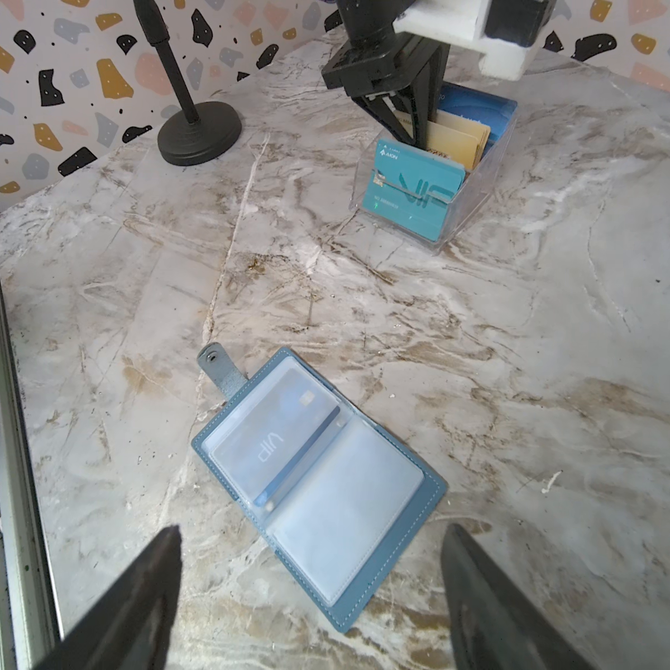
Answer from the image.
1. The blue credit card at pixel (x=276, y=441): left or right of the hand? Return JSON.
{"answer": "left"}
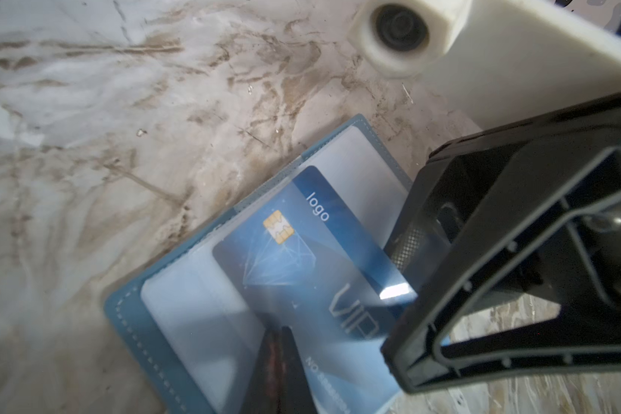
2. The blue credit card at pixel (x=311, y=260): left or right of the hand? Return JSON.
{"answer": "right"}
